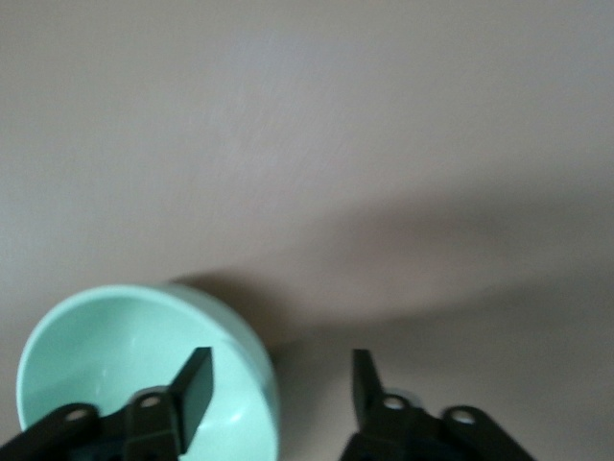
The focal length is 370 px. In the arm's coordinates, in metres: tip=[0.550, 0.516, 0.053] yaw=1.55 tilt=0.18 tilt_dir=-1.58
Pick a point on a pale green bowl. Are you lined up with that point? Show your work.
Pale green bowl: pixel (113, 341)
Going straight down, the gripper lands at: (305, 325)
Gap right in the picture: about -0.111 m
Gap up in the picture: about -0.009 m
Picture right, in the arm's axes = (cos(yaw), sin(yaw)) = (cos(1.55), sin(1.55)) = (0.021, 1.000)
Picture up, in the arm's axes = (-sin(yaw), cos(yaw)) = (-1.000, 0.021)
Move = gap right * picture right + gap up * picture up = -0.111 * (0.021, 1.000) + (-0.009) * (-1.000, 0.021) = (0.007, -0.111) m
New position = tip + move = (0.550, 0.516) + (0.007, -0.111) = (0.557, 0.405) m
Length of the move = sqrt(0.007^2 + (-0.111)^2) = 0.111 m
Lined up (within 0.02 m)? 0.111 >= 0.02, so no
